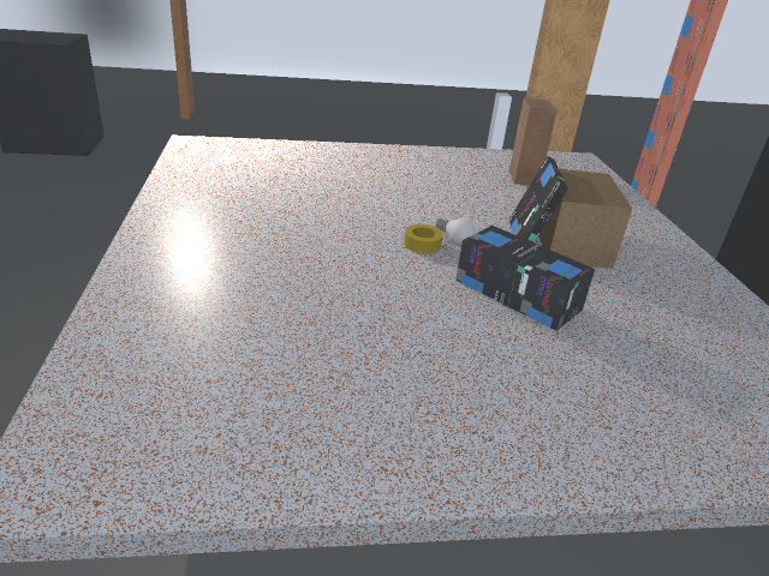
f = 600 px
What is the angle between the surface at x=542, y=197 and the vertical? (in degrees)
19 deg
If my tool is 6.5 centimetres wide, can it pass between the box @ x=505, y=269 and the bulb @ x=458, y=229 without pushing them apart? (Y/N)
N
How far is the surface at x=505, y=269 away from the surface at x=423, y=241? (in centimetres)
13.9 centimetres
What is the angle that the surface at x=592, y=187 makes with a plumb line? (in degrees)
90 deg
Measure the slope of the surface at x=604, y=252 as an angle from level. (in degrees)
90 deg
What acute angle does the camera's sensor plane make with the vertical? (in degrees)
32 deg
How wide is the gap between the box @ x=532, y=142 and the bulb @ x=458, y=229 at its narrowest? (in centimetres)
24.8 centimetres
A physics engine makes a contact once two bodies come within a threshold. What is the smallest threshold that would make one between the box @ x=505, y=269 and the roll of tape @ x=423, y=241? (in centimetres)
6.2 centimetres
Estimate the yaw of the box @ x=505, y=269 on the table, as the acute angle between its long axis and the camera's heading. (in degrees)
50 deg
